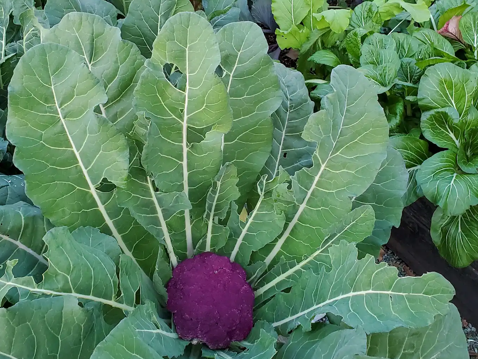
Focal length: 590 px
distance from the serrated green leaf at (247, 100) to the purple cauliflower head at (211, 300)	355 millimeters
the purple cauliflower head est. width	155 millimeters
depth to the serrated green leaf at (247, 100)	1071 millimeters
